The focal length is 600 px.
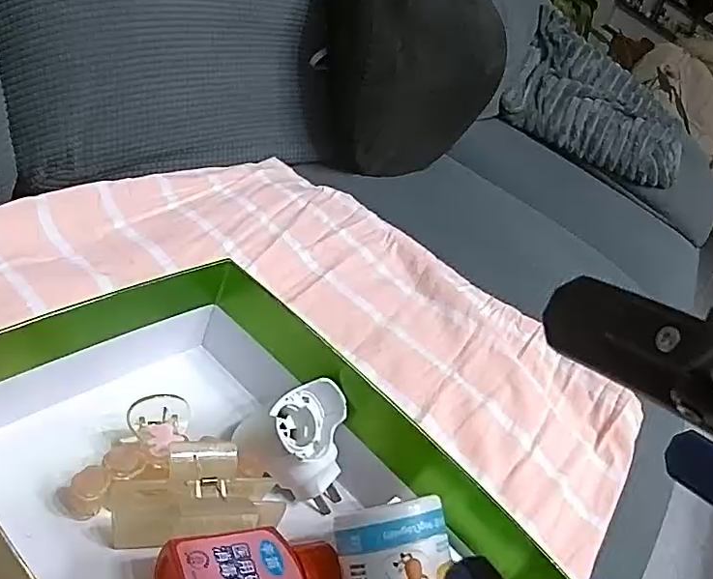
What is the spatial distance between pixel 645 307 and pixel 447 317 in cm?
35.0

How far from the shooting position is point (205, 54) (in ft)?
1.570

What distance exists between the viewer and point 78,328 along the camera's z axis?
256mm

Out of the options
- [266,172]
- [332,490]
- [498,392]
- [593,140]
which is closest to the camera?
[332,490]

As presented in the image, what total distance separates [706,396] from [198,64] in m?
0.487

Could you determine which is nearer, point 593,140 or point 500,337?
point 500,337

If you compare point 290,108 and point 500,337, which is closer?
point 500,337

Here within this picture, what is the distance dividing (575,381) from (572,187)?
66.1 centimetres

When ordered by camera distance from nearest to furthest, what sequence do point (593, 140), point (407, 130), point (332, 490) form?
point (332, 490), point (407, 130), point (593, 140)

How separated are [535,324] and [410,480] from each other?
23.4 centimetres

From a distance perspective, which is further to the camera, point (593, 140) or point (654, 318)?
point (593, 140)

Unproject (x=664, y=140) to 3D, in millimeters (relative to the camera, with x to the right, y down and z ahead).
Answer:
(648, -324, 1087)

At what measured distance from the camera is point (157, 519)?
8.74 inches

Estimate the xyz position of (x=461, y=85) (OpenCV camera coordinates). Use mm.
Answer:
(140, -253, 706)

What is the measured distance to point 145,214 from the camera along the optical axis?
16.60 inches

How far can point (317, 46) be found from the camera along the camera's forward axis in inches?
22.95

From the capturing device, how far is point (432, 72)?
639 millimetres

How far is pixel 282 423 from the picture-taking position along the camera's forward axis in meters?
0.291

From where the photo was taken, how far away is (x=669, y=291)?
0.838 meters

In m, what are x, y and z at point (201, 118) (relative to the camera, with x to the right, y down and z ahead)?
(-0.128, -0.154, 0.499)

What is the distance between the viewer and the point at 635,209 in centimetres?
106.2

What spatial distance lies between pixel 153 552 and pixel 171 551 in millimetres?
34

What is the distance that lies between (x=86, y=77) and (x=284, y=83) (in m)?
0.214
